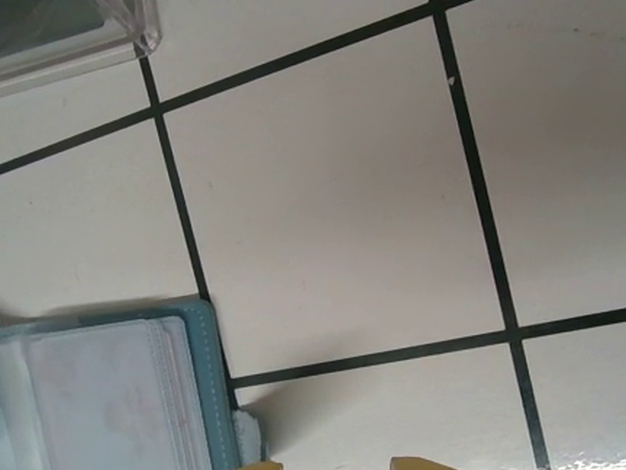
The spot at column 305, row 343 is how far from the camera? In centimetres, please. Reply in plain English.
From the viewpoint of this photo, the spot at column 305, row 343 is 19.2 cm away.
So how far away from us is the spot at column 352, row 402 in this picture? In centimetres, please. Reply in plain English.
The spot at column 352, row 402 is at a depth of 18.8 cm.
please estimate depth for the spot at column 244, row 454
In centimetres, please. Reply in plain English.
Along the camera's viewing axis, the spot at column 244, row 454 is 20.1 cm out.
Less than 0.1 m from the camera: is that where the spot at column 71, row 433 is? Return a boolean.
false
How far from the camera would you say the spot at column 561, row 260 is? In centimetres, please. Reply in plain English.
The distance from the camera to the spot at column 561, row 260 is 16.5 cm.
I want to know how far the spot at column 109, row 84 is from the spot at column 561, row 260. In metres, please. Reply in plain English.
The estimated distance from the spot at column 561, row 260 to the spot at column 109, row 84 is 0.165 m.
